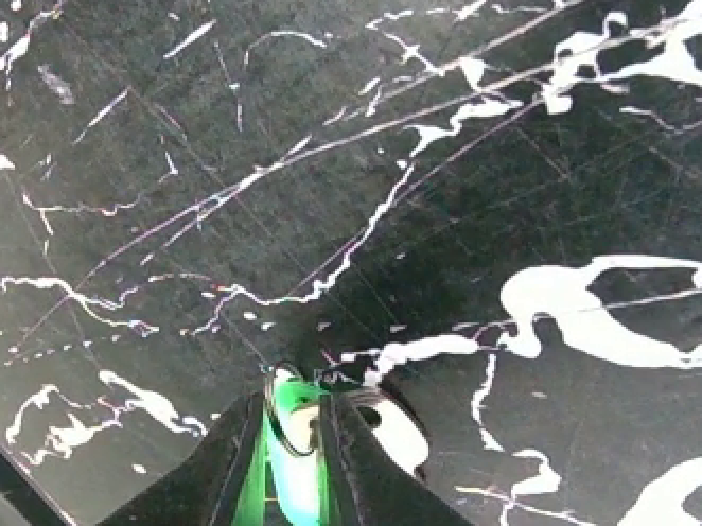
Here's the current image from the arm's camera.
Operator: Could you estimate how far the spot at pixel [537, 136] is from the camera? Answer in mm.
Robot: 108 mm, roughly.
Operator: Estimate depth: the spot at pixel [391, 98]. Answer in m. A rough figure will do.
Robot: Around 0.11 m.
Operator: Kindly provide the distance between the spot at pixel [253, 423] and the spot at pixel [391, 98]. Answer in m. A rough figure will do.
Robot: My estimate is 0.05 m.
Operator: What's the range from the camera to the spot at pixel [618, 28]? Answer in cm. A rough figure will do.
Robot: Its depth is about 10 cm.
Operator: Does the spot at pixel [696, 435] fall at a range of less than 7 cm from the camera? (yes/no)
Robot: No
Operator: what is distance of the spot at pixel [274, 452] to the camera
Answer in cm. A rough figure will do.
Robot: Its depth is about 17 cm.
